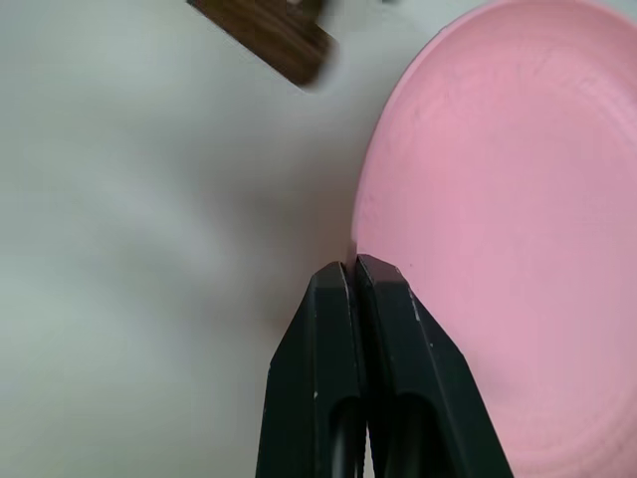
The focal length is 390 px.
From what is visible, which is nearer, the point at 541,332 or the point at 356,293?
the point at 356,293

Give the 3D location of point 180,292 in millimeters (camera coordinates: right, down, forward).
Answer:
(-52, 21, 155)

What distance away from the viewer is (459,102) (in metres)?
0.137

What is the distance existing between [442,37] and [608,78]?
9.8 cm

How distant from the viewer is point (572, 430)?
14.4 cm

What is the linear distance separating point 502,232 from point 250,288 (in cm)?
9.9

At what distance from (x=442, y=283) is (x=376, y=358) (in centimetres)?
7.1

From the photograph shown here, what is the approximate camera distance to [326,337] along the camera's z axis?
6.6cm

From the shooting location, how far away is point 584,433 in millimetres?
145

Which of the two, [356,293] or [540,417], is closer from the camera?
[356,293]

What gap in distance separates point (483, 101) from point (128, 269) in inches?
5.83

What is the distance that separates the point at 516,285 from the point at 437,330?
0.281ft

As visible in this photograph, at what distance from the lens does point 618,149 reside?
164 millimetres

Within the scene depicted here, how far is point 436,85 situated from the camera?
0.428ft

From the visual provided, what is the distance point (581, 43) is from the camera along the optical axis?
0.159 metres

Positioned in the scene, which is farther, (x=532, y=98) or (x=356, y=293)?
(x=532, y=98)

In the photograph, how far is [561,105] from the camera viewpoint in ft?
0.524

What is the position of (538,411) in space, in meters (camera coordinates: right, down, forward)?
(0.082, 0.063, 0.141)

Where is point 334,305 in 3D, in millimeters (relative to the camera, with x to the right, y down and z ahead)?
(4, 12, 72)

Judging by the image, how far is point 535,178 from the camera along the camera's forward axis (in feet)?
0.493

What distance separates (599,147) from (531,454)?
124 mm
